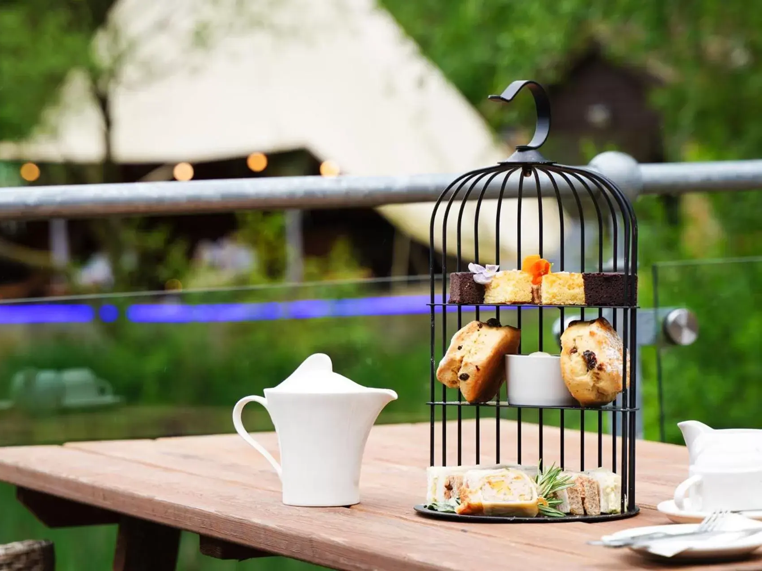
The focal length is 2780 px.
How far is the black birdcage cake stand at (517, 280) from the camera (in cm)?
231.5
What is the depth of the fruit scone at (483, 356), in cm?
234.7
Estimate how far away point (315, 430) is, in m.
2.341
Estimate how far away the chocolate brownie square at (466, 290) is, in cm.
234.2
